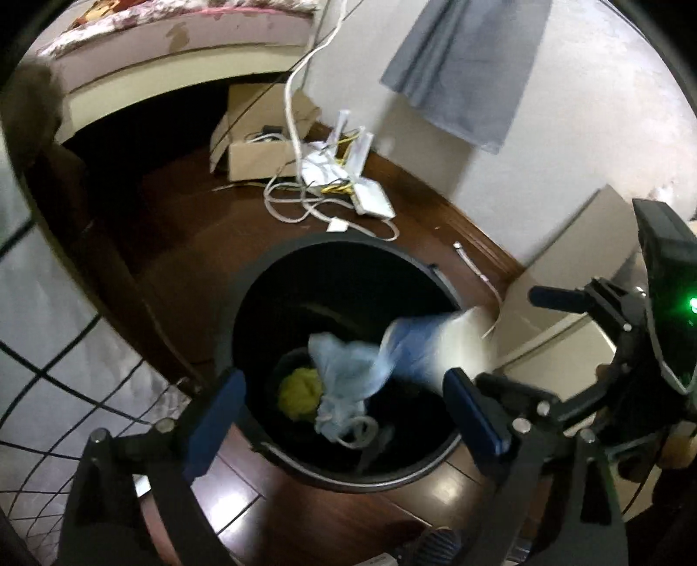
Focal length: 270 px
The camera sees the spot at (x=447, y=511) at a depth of 340mm.
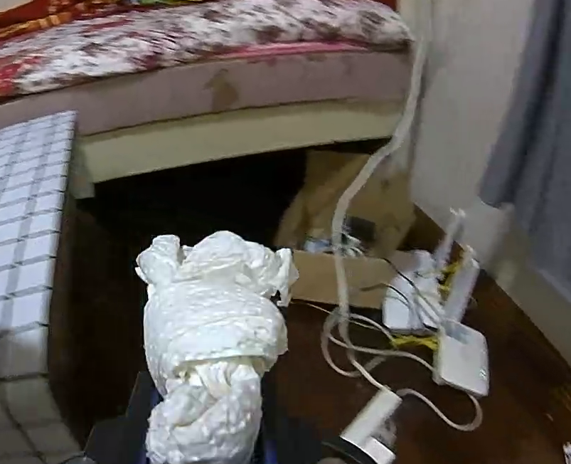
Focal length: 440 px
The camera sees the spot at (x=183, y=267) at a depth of 117mm.
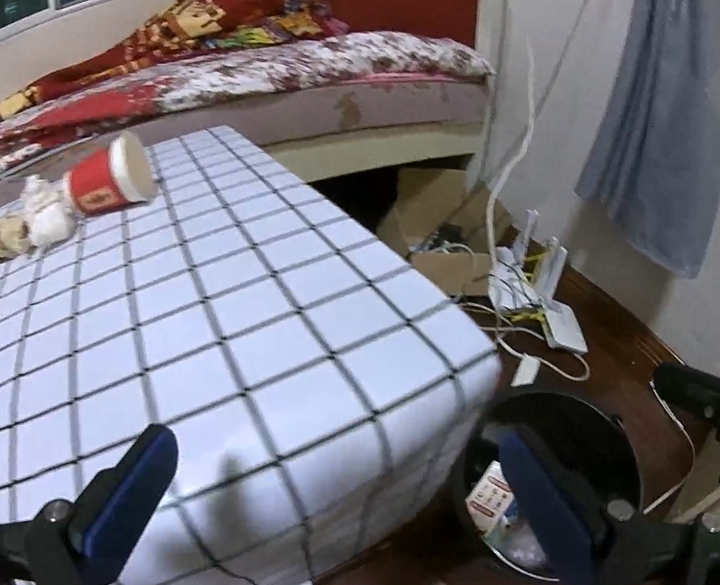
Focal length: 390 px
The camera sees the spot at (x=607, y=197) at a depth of 648mm.
